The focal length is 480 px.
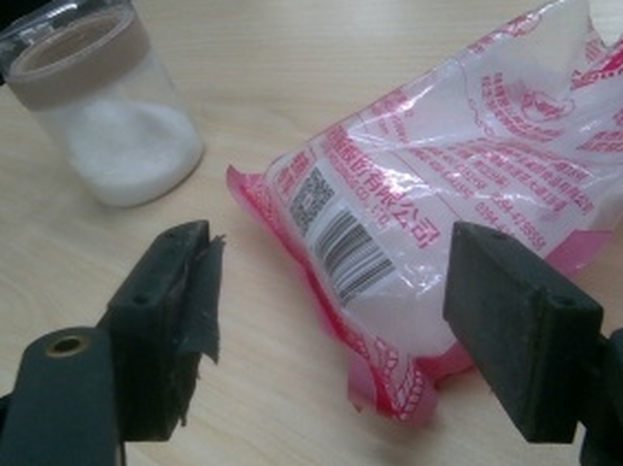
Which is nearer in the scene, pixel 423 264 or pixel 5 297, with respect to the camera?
pixel 423 264

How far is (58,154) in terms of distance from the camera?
37.0cm

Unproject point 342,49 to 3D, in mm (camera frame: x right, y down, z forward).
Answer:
(23, -138, 357)

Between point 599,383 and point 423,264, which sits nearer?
point 599,383

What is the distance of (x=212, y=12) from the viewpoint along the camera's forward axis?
1.641ft

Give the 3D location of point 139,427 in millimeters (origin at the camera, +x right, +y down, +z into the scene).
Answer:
(-26, 30, 72)

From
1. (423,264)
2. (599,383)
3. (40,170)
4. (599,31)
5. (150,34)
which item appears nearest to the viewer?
(599,383)

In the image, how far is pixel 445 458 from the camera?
0.147m

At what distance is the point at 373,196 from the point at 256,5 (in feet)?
1.292

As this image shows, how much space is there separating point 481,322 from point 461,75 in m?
0.125

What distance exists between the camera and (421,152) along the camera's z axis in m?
0.164

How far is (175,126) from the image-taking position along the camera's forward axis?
0.279 m

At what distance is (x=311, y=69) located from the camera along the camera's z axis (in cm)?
34.8

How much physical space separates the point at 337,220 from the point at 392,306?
0.035 meters

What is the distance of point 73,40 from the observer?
0.834ft

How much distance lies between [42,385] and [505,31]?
0.197m

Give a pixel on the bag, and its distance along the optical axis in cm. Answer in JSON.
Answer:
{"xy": [481, 168], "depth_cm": 15.2}

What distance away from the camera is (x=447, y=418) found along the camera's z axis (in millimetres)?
156
